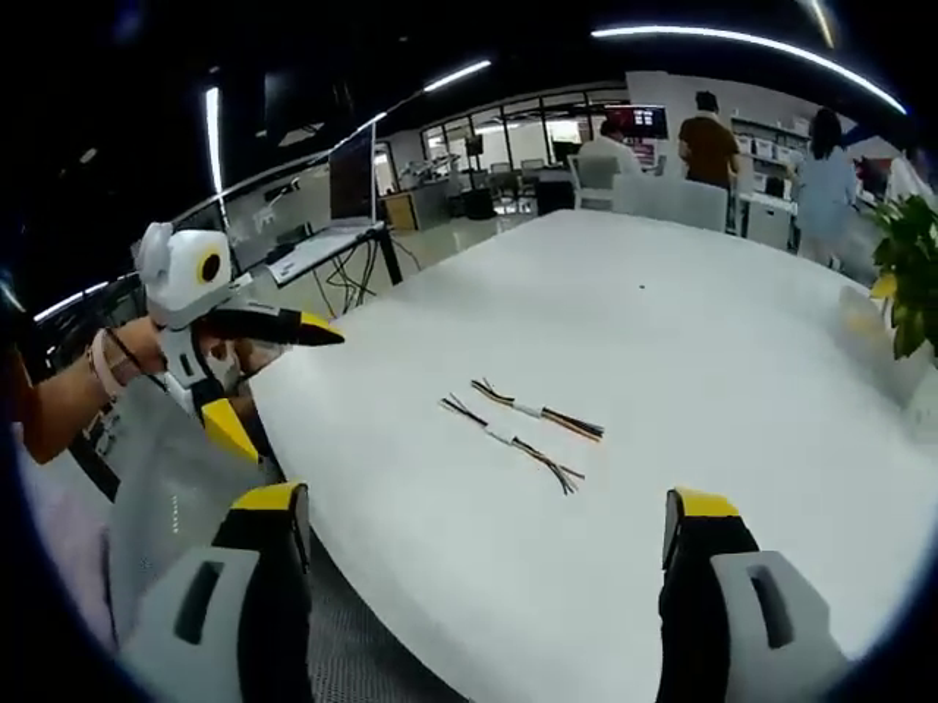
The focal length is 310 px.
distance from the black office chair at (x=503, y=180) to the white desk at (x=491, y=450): 537.8 cm
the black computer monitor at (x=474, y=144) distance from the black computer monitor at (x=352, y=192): 435.0 cm
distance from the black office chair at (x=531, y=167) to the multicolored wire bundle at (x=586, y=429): 539.0 cm
